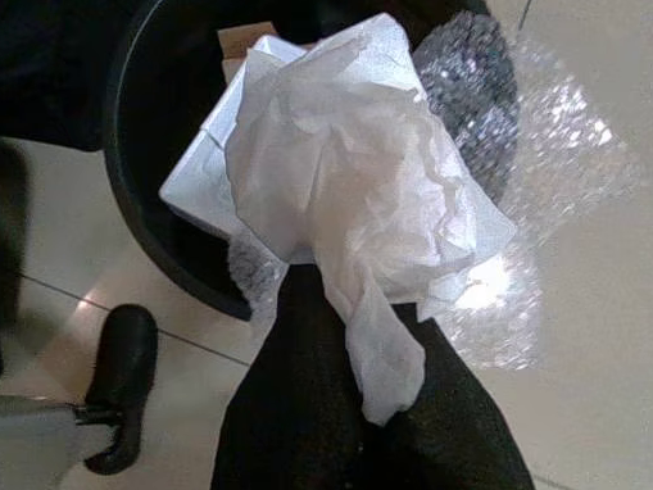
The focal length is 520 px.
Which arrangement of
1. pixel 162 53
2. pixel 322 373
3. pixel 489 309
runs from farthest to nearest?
pixel 162 53, pixel 489 309, pixel 322 373

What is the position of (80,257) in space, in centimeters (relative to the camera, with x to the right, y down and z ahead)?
(-28.0, 1.4, 57.7)

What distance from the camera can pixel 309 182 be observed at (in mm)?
85

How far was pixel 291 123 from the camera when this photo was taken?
9.1cm

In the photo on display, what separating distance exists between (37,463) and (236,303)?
194mm

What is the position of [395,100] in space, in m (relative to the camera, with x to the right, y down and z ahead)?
(0.012, -0.024, 0.088)

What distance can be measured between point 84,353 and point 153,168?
336 millimetres

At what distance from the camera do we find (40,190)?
0.58 metres

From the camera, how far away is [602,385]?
54.0 cm

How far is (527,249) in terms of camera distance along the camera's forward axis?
0.866 ft

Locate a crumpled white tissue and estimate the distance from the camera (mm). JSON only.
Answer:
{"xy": [350, 189], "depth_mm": 79}

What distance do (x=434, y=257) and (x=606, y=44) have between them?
0.58m

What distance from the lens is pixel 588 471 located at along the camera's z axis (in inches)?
21.19

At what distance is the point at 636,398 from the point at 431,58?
0.45 m

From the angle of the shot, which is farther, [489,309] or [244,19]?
[244,19]

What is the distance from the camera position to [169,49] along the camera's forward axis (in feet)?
1.10

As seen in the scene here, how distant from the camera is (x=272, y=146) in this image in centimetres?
9.3

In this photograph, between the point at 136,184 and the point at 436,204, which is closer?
the point at 436,204
